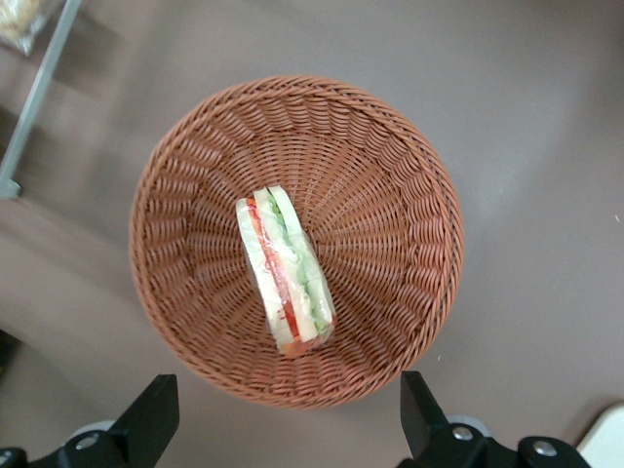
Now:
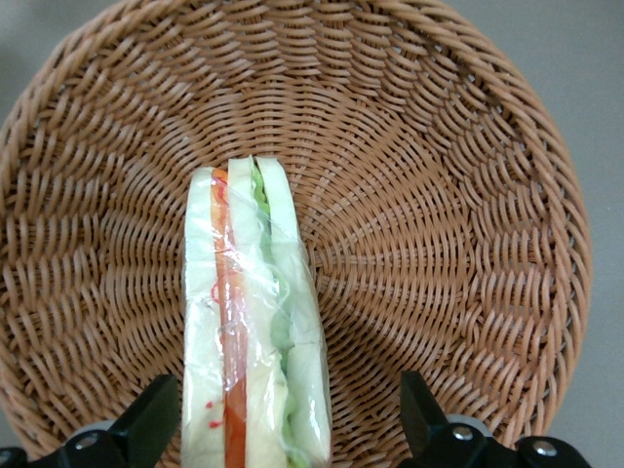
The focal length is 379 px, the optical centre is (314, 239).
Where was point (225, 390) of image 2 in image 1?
[283, 304]
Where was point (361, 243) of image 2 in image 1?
[338, 221]
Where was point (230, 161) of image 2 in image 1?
[254, 193]
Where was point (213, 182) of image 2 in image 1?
[248, 208]
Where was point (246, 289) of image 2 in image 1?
[281, 260]
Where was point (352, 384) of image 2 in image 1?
[351, 303]
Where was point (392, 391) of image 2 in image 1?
[374, 302]
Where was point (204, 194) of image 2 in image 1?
[246, 216]
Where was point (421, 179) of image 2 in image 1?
[367, 178]
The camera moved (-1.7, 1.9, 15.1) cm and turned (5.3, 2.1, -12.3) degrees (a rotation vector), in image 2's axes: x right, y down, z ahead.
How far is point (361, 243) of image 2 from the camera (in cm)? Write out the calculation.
In image 1: (338, 221)
Lens distortion: small
Corrected for the turn = (338, 221) rotated by (-5.3, -2.1, 12.3) degrees = (324, 260)
Disparity in x = 324 - 361 = -37 px
Pixels from centre = 324 - 314 = 10 px
Depth = (focal length × move right - pixels from centre × move ahead) / disparity = (379 × (-1.7) - 10 × 15.1) / (-37) = (-644.3 - 151) / (-37) = -795.3 / (-37) = 21.5 cm
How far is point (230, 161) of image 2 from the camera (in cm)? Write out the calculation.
In image 1: (254, 193)
Lens distortion: small
Corrected for the turn = (254, 193) rotated by (-5.3, -2.1, 12.3) degrees = (248, 215)
Disparity in y = 215 - 161 = 54 px
Pixels from centre = 215 - 239 = -24 px
Depth = (focal length × move down - pixels from centre × move ahead) / disparity = (379 × 1.9 - (-24) × 15.1) / 54 = (720.1 - (-362.4)) / 54 = 1082.5 / 54 = 20.0 cm
